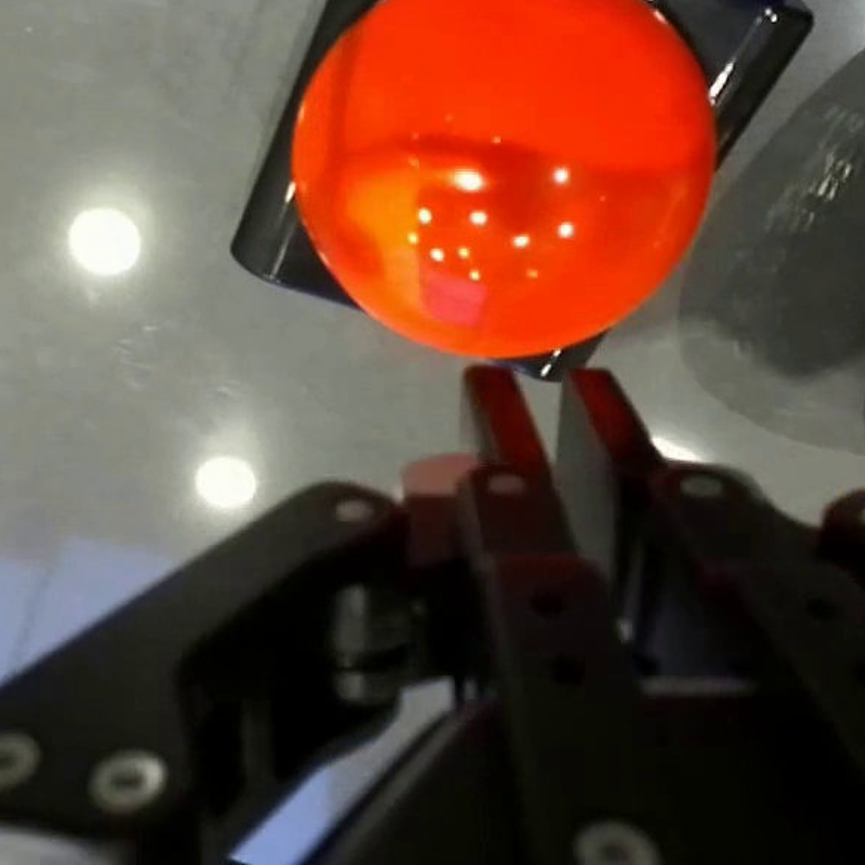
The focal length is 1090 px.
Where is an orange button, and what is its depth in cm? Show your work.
Location: (502, 163)
Edge pixels: (292, 158), (714, 158)
Span in pixels = 714 − 292 = 422 px
True span ≈ 8.7 cm
Depth = focal length × true span ÷ span in pixels = 1090 × 8.7 ÷ 422 = 22.5 cm
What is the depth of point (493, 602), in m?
0.098
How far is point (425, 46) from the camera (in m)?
0.212
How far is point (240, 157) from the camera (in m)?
0.329
